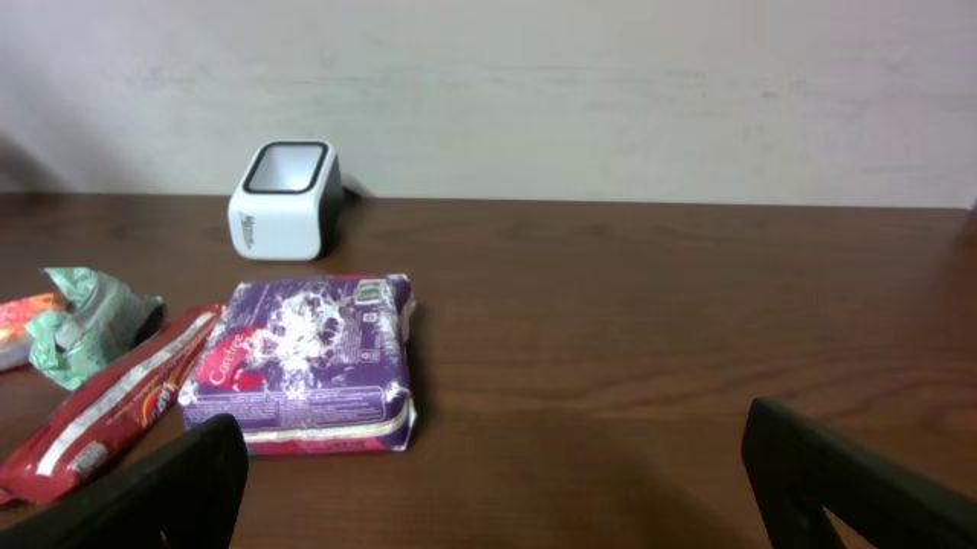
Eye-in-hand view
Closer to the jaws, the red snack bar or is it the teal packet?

the red snack bar

